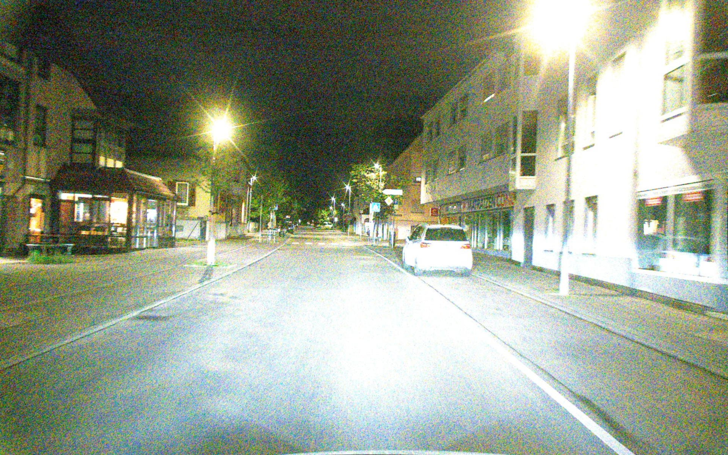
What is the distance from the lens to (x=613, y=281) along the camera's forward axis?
15.2 meters

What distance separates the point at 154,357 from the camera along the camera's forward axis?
7130 mm

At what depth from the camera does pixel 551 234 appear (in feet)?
69.2

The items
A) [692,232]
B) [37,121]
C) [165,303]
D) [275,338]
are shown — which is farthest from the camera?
[37,121]

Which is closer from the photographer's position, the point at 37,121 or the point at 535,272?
the point at 535,272

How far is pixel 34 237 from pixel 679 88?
2263 cm

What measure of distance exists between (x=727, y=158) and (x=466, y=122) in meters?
24.5

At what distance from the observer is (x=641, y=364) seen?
7.04 metres

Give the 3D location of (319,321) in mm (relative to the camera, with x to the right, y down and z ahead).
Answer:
(-820, 1503, 9862)

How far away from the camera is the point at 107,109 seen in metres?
27.9

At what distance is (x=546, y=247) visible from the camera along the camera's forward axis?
2114 cm

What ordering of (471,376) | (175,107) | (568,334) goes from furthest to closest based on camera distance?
(175,107)
(568,334)
(471,376)

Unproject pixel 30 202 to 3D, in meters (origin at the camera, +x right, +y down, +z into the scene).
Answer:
(-13.83, -0.82, 24.92)

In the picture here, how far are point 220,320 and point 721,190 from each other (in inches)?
345

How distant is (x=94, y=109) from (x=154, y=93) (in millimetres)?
18159

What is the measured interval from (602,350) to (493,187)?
856 inches

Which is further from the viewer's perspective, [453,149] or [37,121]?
[453,149]

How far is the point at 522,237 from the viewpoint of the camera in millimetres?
24601

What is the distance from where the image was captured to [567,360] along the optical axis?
7.32m

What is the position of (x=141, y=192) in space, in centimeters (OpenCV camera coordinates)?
(-1014, -132, 2726)

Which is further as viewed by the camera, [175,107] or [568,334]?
[175,107]

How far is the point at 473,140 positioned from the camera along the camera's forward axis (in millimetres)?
32971

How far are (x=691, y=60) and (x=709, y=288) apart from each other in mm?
3819
